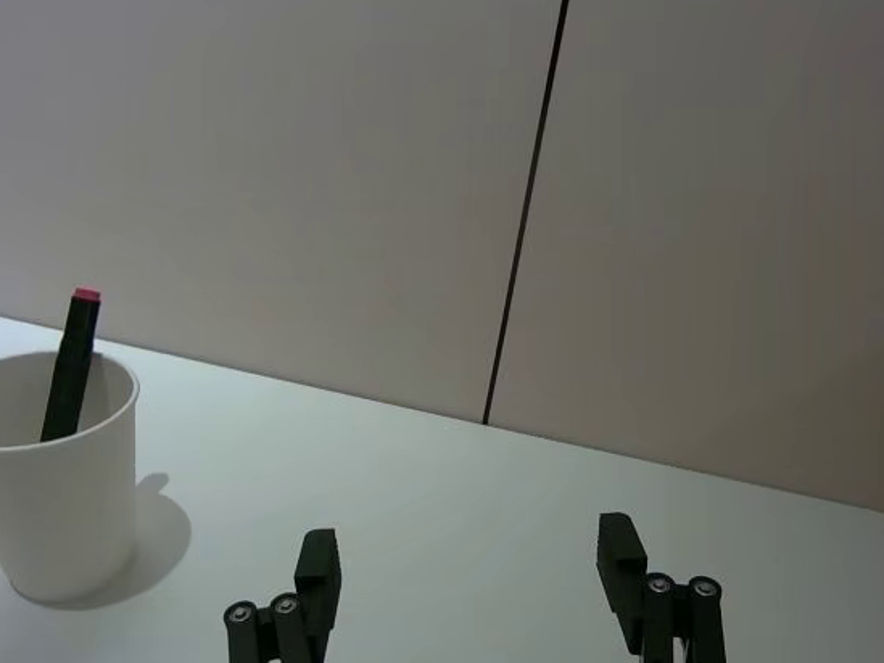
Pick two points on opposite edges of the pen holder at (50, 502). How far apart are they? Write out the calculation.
Real span ≈ 13.3 cm
Edge pixels: (40, 353), (40, 601)
Span in the image = 601 - 353 = 248 px
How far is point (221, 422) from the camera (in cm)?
49.5
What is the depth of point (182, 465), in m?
0.448
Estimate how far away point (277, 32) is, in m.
0.418
